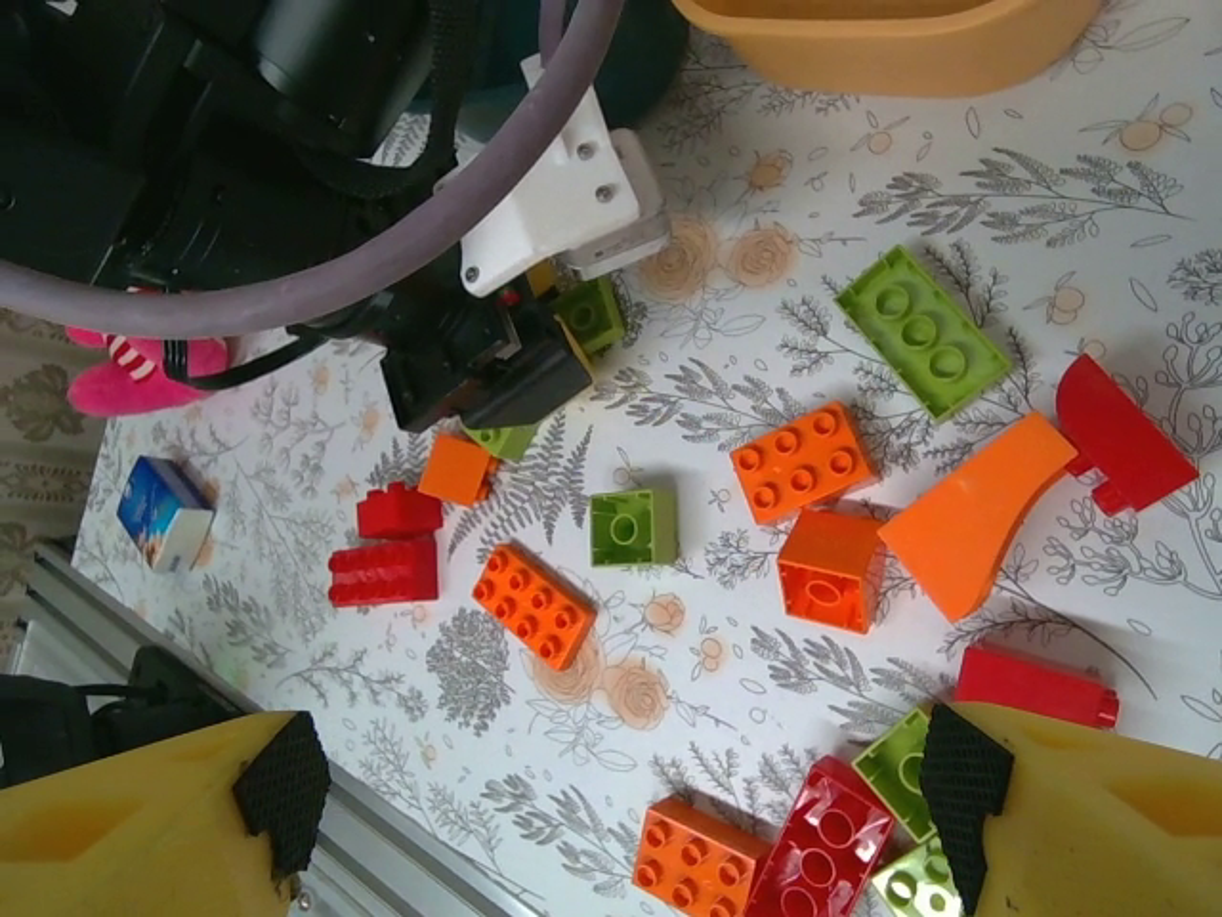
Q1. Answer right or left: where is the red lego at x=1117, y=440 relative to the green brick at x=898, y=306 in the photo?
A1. right

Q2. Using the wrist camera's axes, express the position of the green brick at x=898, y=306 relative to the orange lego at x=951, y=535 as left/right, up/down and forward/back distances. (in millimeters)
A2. left by 2, up by 83, forward by 42

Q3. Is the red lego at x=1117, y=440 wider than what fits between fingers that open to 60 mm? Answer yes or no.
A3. No.

